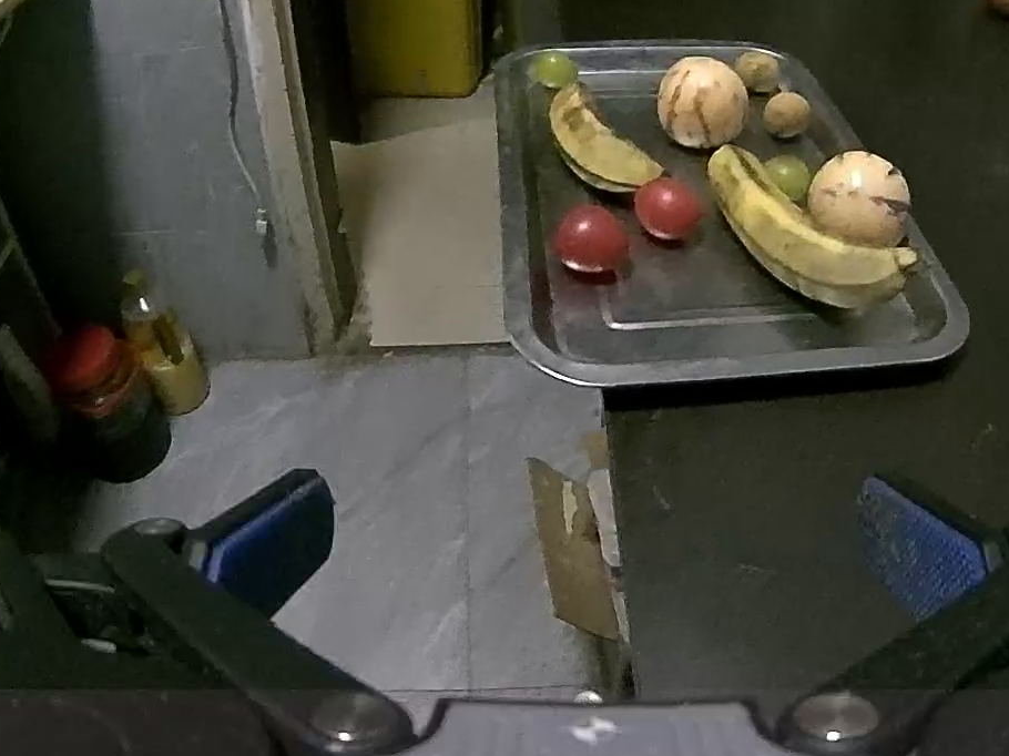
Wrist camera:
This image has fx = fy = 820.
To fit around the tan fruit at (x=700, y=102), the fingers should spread 52 mm.
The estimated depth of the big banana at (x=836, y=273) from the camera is 348 mm.
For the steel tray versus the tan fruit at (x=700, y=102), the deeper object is the tan fruit.
